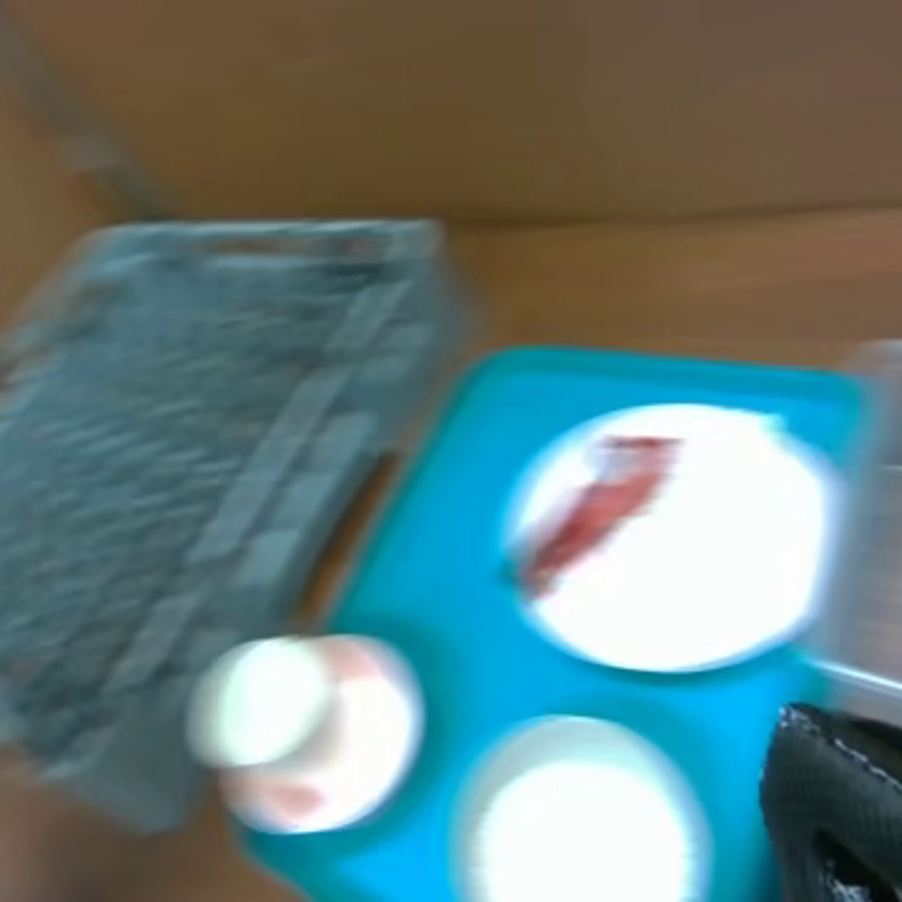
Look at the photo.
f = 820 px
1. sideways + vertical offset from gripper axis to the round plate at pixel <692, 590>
It's 18.8 cm to the right and 20.5 cm down in the gripper's frame.
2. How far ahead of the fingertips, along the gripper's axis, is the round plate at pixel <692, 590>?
It's 33.1 cm.
